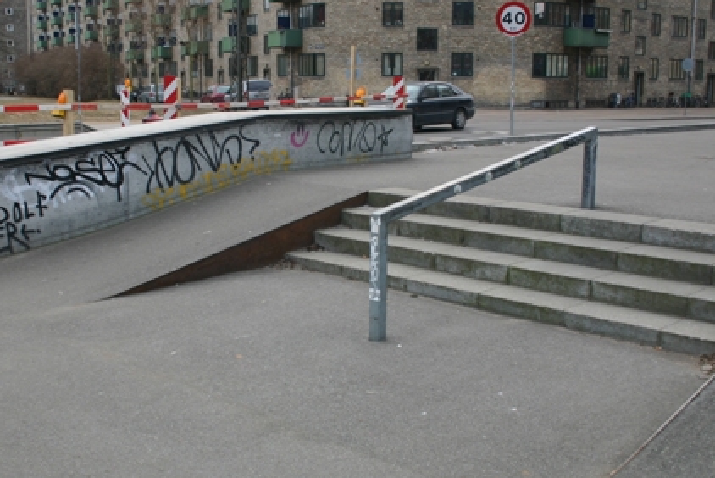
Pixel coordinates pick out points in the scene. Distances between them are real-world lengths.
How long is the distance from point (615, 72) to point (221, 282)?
58636mm

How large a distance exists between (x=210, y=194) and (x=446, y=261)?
11.3ft

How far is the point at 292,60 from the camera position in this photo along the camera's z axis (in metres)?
62.3

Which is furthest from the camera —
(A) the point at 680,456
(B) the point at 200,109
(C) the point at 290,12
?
(C) the point at 290,12

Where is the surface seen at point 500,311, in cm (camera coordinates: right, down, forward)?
(104, 52, 648)

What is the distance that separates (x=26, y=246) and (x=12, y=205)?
42 centimetres

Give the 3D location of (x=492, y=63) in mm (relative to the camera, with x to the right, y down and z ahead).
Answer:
(8529, -11142, 56509)

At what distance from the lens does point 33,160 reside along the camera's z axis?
843 cm

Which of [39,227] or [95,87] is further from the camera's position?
[95,87]

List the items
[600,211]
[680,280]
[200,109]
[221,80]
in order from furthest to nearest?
[221,80] → [200,109] → [600,211] → [680,280]

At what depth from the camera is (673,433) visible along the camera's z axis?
411cm

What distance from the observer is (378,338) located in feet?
19.3

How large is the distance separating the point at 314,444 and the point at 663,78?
6728 cm

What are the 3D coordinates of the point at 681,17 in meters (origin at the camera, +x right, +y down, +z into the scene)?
(24.39, -16.66, 67.73)

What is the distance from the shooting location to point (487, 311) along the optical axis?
21.6ft

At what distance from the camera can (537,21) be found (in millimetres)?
56555

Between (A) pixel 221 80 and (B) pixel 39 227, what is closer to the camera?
(B) pixel 39 227

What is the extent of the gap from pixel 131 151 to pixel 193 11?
2806 inches

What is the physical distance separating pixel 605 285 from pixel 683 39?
223ft

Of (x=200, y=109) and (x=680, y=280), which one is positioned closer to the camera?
(x=680, y=280)

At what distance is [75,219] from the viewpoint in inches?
347

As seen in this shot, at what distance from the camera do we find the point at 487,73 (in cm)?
5646

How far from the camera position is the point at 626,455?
4.22 meters
